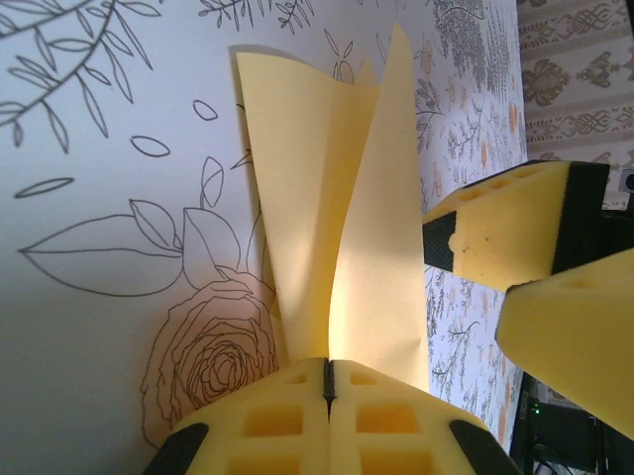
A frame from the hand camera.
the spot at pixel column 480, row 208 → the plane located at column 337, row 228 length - 62mm
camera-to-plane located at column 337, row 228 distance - 112mm
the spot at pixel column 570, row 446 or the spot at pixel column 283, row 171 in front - the spot at pixel column 283, row 171
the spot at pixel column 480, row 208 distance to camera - 141mm
